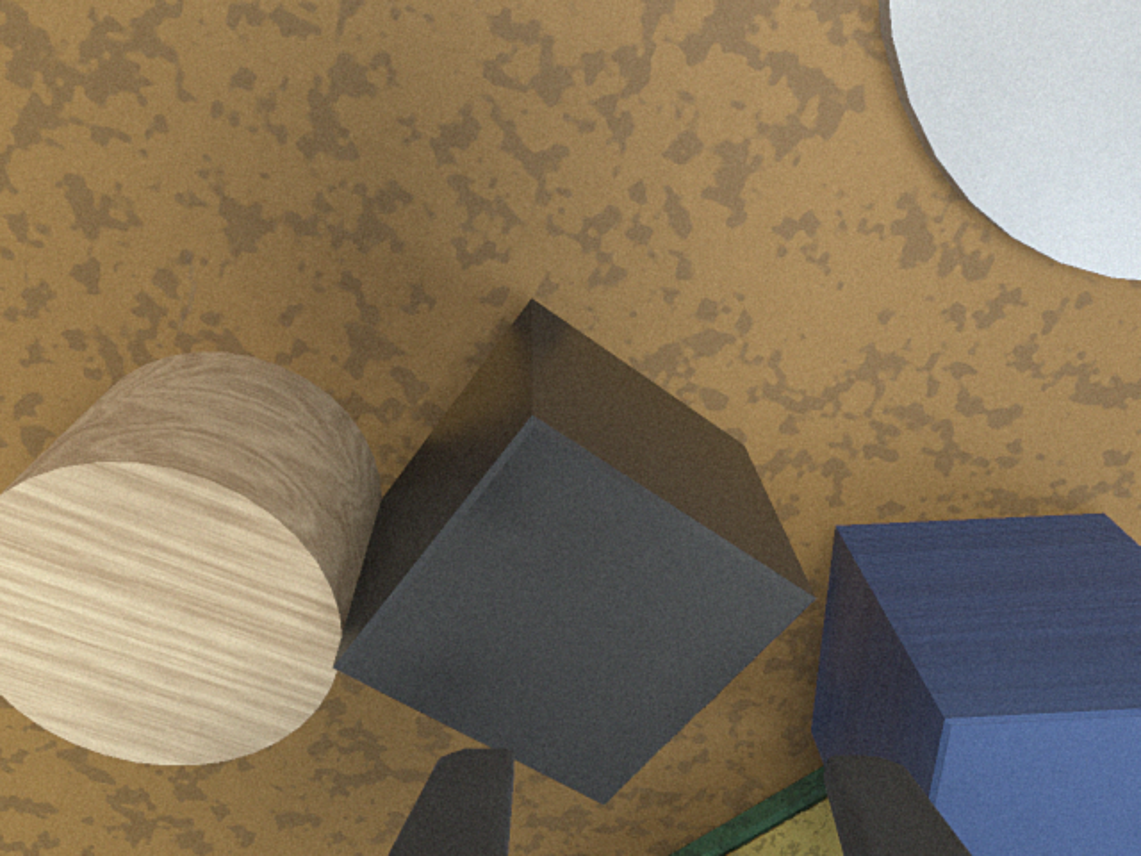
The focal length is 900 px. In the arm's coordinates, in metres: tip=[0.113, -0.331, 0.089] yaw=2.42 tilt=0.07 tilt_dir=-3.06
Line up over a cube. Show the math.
Cube: at (569, 564)
Going straight down, the gripper lands at: (641, 607)
Gap right in the image ≈ -0.009 m
Gap up in the image ≈ 0.006 m
Image right, in the arm's axes = (cos(yaw), sin(yaw)) = (cos(2.42), sin(2.42)) = (-0.751, 0.661)
Image up, in the arm's axes = (-sin(yaw), cos(yaw)) = (-0.661, -0.751)
Move = gap right * image right + gap up * image up = -0.009 * (-0.751, 0.661) + 0.006 * (-0.661, -0.751) = (0.003, -0.010) m
Goal = tip + move = (0.113, -0.331) + (0.003, -0.010) = (0.116, -0.341) m
Length of the move = sqrt(0.003^2 + (-0.010)^2) = 0.010 m
Lined up before the move (within 0.02 m)? 0.010 < 0.02, so yes
